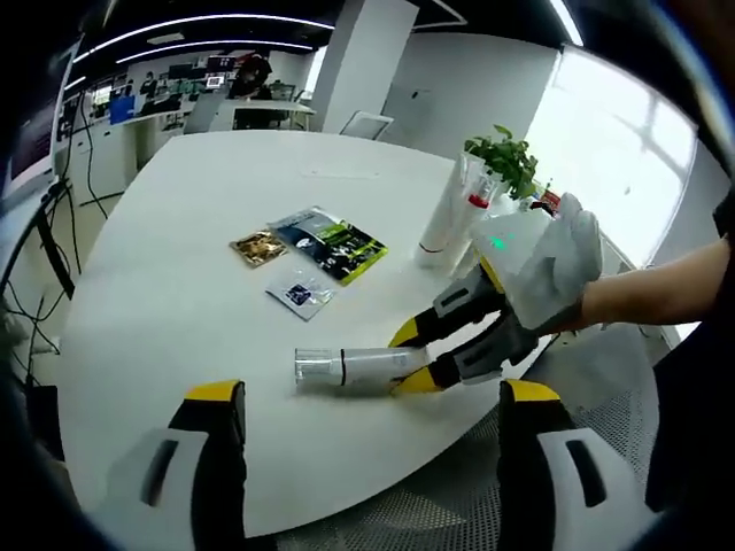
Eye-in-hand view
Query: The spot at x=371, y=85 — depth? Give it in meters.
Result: The depth is 2.303 m.
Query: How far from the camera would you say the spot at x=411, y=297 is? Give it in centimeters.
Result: Maybe 32.3 cm.
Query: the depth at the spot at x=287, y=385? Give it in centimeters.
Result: I'd estimate 19.0 cm.
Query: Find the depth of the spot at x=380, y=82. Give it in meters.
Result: Estimated at 2.311 m.
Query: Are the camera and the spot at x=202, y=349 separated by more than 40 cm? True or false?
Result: false
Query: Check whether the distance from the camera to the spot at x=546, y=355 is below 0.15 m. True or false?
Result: false
